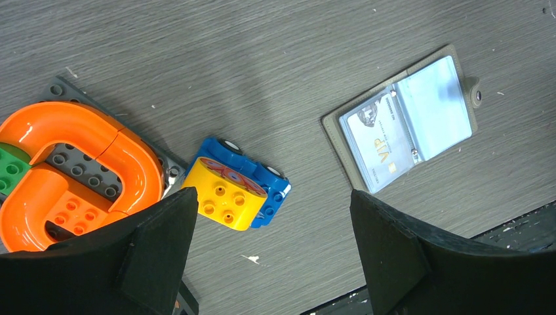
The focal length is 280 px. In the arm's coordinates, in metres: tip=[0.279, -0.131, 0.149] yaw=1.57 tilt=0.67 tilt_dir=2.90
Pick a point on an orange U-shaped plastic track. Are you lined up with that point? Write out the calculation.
Orange U-shaped plastic track: at (49, 197)
Where the gripper would land if lowered straight down: (247, 146)
Offset right in the image ≈ -0.165 m
Offset up in the image ≈ -0.031 m
Image right, in the arm's axes = (cos(yaw), sin(yaw)) = (cos(1.57), sin(1.57)) = (0.001, 1.000)
Image up, in the arm's axes = (-sin(yaw), cos(yaw)) = (-1.000, 0.001)
Move = offset right × image right + offset up × image up = -0.165 × (0.001, 1.000) + (-0.031) × (-1.000, 0.001) = (0.031, -0.165) m
Goal = tip + move = (0.279, -0.131) + (0.031, -0.165) = (0.310, -0.296) m
Length of the move = √(0.031² + (-0.165)²) = 0.168 m
Lined up (within 0.02 m)? 0.168 ≥ 0.02, so no
